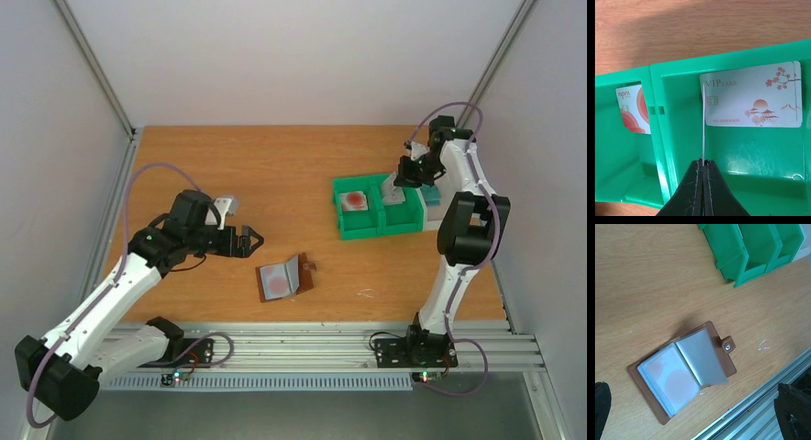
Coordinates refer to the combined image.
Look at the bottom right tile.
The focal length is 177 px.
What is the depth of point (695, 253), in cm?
35.5
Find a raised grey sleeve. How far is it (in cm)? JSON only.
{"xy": [701, 359], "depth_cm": 28.4}
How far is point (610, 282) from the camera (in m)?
0.263
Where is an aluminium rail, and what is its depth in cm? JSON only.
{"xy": [760, 399], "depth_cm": 38.9}
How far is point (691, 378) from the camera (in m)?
0.292
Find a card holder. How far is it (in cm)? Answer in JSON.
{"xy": [648, 399], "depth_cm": 26.0}
